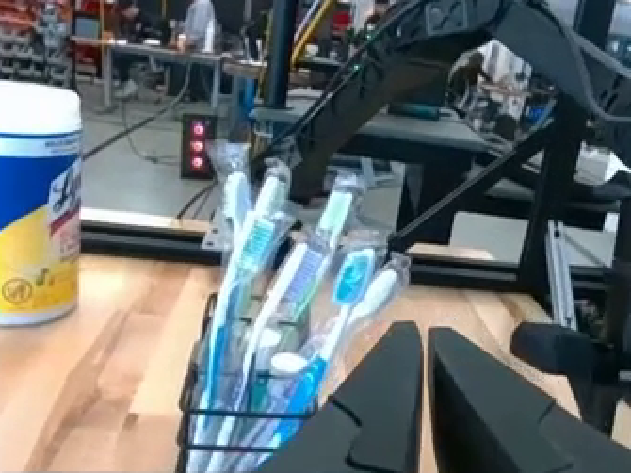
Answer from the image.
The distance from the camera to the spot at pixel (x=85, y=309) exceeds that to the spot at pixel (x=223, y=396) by 31.3 cm.
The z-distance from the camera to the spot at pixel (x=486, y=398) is 7.4 cm.
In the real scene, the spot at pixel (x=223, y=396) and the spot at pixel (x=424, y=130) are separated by 100.0 cm, point to point.
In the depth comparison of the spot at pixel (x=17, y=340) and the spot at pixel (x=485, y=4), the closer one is the spot at pixel (x=485, y=4).
